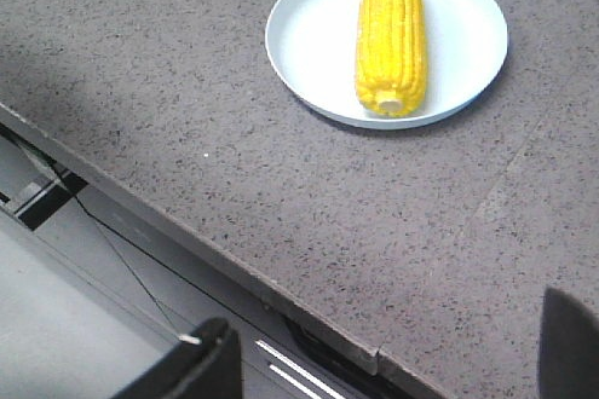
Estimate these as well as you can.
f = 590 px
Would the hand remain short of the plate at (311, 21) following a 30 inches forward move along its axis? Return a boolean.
false
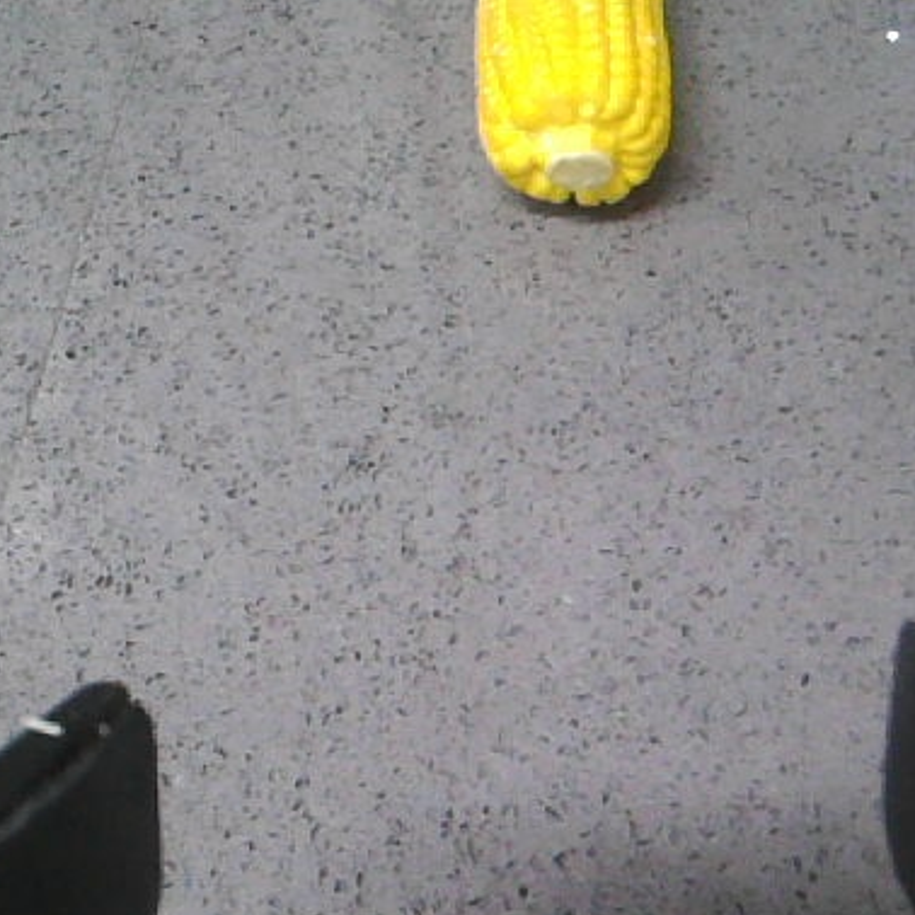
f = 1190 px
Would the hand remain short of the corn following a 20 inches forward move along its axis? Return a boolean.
false
